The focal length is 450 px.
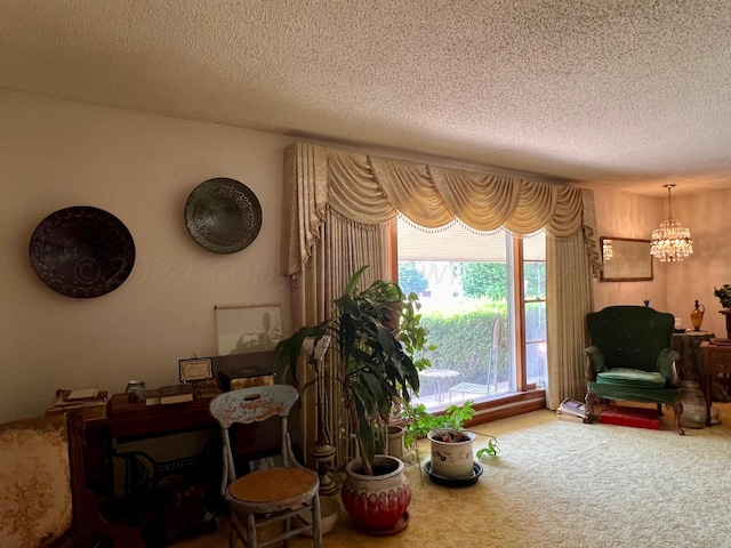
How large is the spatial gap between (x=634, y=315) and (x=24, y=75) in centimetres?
527

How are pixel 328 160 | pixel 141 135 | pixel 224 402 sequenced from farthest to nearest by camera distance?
pixel 328 160 > pixel 141 135 > pixel 224 402

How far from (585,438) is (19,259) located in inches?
168

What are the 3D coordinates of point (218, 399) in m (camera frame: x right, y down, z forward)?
(-0.74, 0.63, 2.24)

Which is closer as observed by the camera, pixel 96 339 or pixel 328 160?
pixel 96 339

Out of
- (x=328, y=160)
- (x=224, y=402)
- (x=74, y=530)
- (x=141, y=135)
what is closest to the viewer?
(x=74, y=530)

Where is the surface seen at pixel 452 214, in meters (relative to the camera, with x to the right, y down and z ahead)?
(0.76, -0.52, 3.86)

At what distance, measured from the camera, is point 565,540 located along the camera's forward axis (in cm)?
230

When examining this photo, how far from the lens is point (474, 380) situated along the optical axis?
14.4 ft

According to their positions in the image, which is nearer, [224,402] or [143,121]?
[224,402]

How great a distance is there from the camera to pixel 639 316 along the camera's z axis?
457cm

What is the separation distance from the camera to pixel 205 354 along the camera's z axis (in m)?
2.91

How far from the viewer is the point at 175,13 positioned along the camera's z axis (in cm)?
174

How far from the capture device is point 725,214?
5359 millimetres

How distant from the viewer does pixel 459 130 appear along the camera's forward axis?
3168 millimetres

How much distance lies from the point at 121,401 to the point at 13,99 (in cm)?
173

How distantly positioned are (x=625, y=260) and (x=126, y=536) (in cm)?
564

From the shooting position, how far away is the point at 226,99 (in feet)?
8.48

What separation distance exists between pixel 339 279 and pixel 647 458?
8.79ft

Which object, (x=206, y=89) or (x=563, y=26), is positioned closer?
(x=563, y=26)

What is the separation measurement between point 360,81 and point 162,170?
1.38m

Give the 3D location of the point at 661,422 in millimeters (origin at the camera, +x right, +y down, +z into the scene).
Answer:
(2793, 1404, 4199)

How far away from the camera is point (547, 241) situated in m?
4.70
